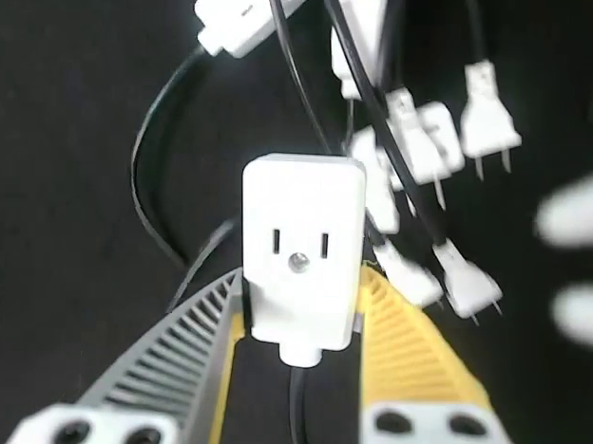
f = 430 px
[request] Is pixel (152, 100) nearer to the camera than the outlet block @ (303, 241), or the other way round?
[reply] outlet block @ (303, 241)
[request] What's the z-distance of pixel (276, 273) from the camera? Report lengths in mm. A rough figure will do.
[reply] 120
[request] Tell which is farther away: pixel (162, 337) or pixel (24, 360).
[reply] pixel (24, 360)
